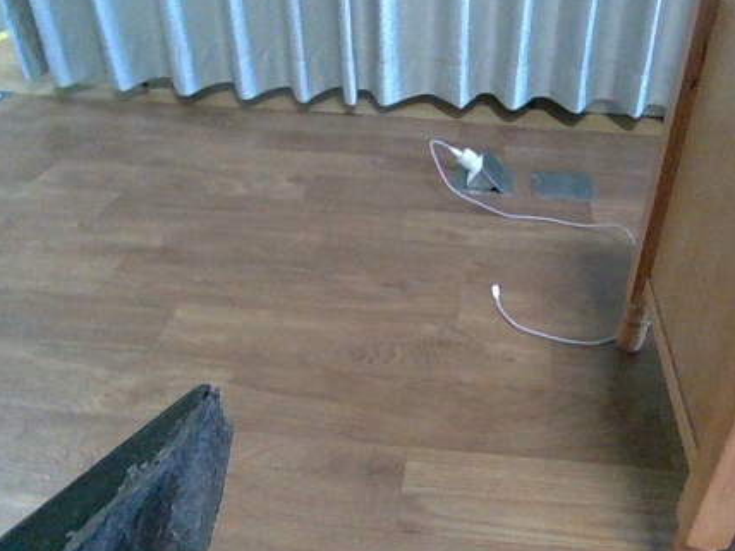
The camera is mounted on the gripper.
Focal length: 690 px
How far does the point at (67, 186) lie from the point of view of this shot? Answer: 4.9 ft
Find the depth of the point at (359, 224). Answer: 4.3 ft
Which is closer: the point at (636, 254), the point at (103, 239)? Answer: the point at (636, 254)
